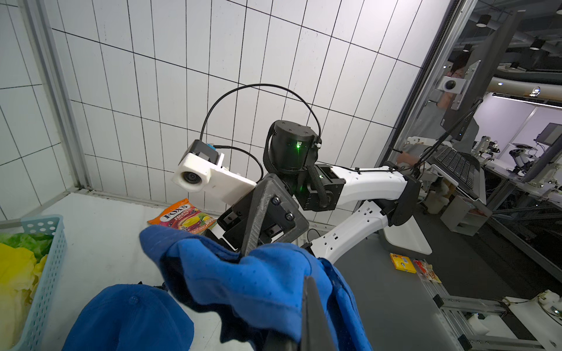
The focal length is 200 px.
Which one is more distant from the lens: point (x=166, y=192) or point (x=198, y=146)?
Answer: point (x=166, y=192)
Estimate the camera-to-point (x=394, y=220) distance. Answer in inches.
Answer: 18.4
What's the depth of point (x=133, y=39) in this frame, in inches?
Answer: 20.0
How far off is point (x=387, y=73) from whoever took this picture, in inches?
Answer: 22.3
